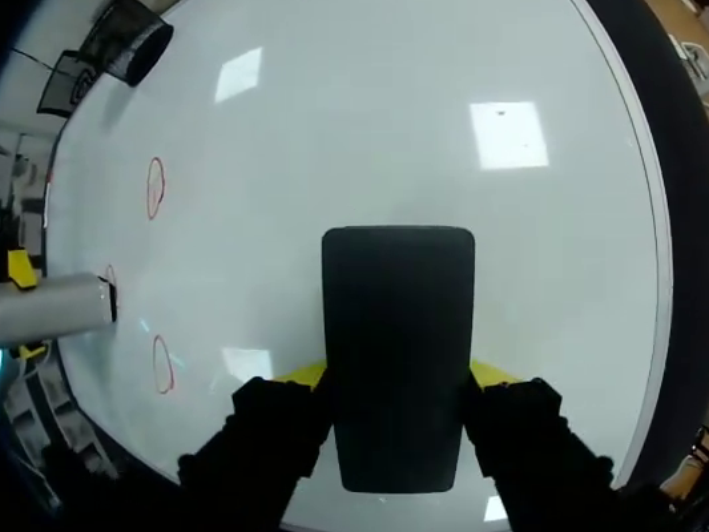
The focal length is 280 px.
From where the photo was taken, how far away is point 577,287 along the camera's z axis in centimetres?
10.5

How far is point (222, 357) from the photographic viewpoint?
0.16 m

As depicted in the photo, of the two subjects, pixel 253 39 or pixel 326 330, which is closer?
pixel 326 330

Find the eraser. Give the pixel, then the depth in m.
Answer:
(398, 353), 0.084 m

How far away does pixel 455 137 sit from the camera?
4.62 inches

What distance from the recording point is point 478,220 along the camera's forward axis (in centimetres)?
11.7

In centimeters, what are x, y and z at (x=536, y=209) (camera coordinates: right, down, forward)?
(8.5, -2.7, 10.9)

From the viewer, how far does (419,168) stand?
123mm

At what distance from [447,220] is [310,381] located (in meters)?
0.09

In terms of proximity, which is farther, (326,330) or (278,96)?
(278,96)

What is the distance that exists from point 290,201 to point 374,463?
126 millimetres

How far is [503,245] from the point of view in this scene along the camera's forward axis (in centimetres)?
11.5

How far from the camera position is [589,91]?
9.3cm

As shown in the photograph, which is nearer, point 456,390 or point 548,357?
point 456,390

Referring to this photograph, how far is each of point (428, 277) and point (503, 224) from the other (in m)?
0.06

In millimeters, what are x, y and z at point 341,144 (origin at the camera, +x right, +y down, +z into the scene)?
(-8, -61, 132)

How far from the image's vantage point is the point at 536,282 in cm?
11.1

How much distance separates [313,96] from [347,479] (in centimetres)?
18.6
